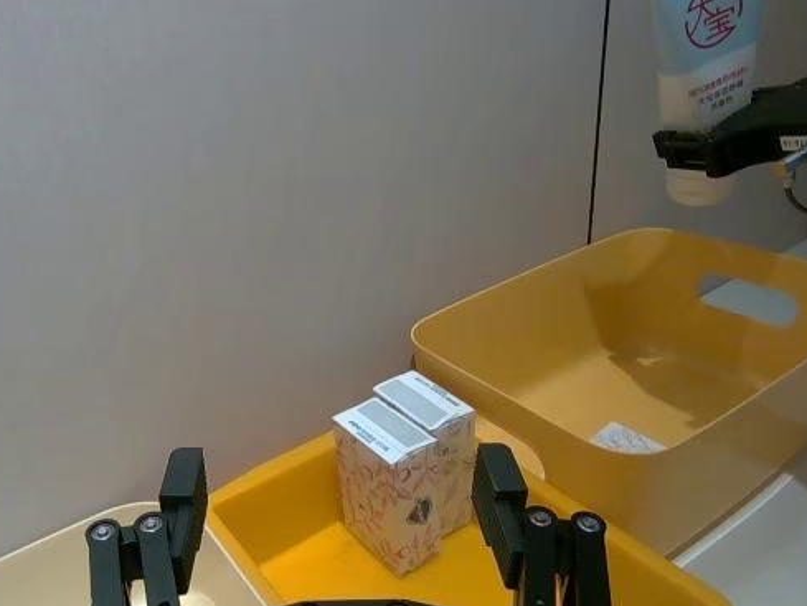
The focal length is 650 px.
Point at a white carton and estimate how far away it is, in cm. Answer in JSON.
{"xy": [388, 461], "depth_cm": 37.4}
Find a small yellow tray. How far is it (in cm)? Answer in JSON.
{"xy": [278, 516], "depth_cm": 43.7}
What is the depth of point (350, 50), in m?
0.377
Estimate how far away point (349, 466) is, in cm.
41.9
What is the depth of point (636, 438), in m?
0.513
